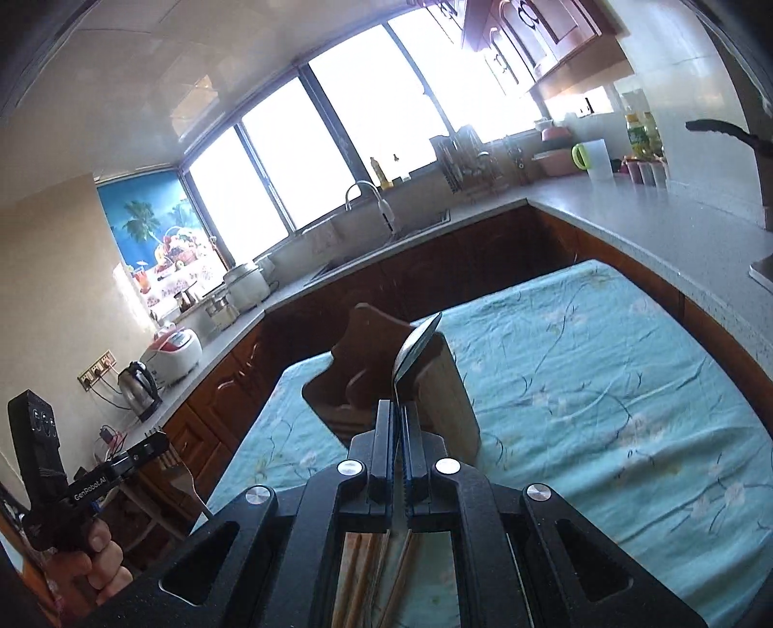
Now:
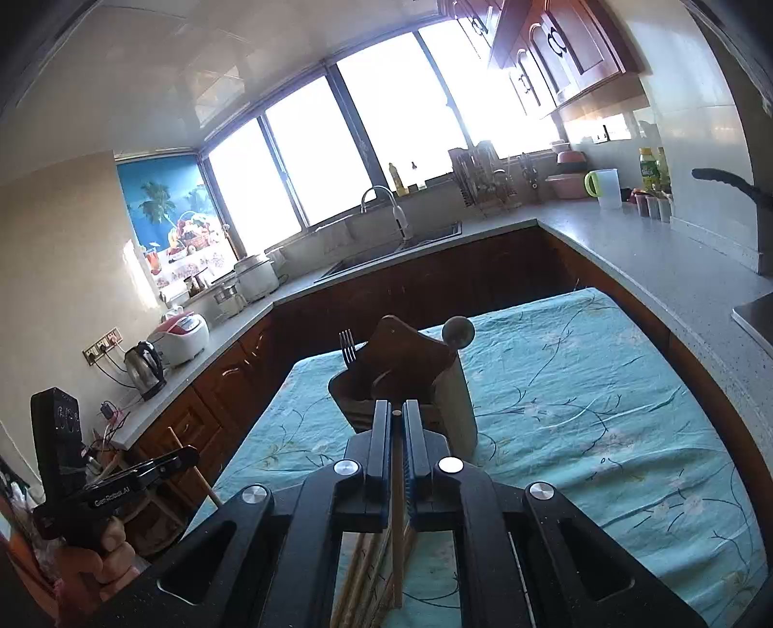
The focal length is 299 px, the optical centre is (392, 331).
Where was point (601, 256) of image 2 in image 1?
[599, 226]
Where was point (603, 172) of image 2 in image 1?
[590, 143]
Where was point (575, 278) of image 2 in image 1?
[573, 253]
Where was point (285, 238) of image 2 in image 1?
[273, 245]
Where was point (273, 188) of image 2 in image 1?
[256, 195]
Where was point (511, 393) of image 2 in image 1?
[516, 383]
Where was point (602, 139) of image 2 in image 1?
[585, 112]
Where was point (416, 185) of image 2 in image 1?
[400, 177]
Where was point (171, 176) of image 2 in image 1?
[153, 193]
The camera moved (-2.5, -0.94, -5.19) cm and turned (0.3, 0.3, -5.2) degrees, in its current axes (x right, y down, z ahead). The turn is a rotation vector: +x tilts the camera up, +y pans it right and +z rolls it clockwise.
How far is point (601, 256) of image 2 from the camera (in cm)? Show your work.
In image 1: (599, 226)
Lens distortion: too large to triangulate
Depth ≈ 55.3 cm
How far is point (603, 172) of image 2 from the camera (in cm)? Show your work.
In image 1: (590, 143)
Lens distortion: too large to triangulate
Depth ≈ 81.7 cm
